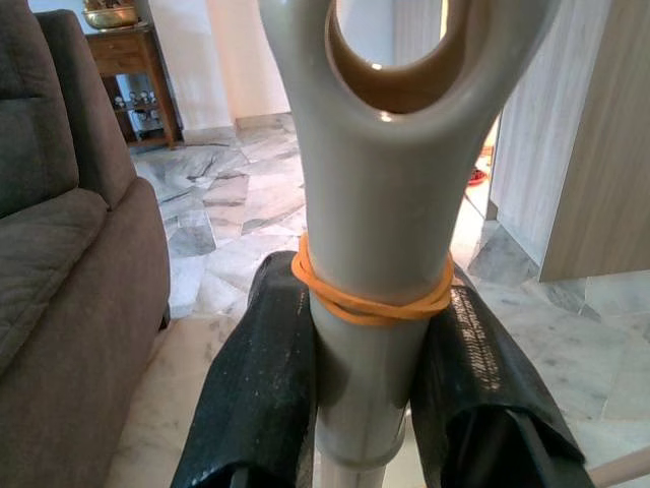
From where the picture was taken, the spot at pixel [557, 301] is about 116.9 cm away.
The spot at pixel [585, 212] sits 112.1 cm from the camera.
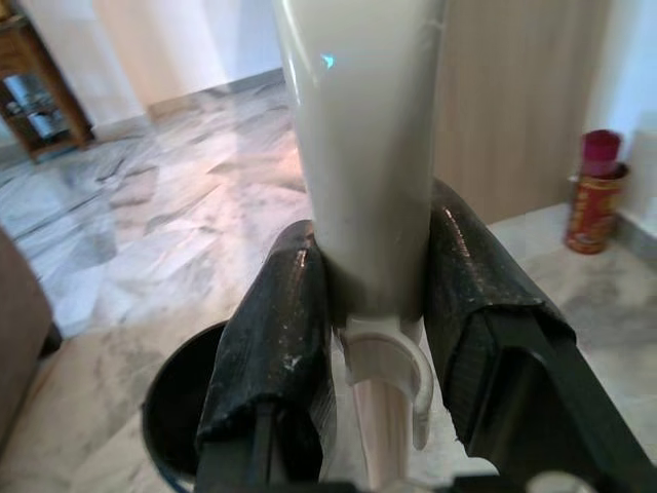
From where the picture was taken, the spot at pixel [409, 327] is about 7.8 cm away.
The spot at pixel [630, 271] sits 98.8 cm from the camera.
